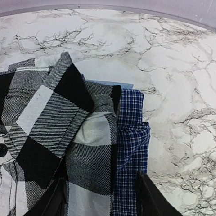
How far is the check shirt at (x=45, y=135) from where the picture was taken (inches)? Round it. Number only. 4
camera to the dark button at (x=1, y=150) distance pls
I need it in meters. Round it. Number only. 0.11
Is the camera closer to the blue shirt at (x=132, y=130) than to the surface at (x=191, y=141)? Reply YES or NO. YES
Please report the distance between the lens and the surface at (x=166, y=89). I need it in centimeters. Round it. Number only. 26
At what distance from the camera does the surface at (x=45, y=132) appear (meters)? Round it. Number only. 0.10
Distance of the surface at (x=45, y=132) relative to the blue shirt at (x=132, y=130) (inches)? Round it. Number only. 3
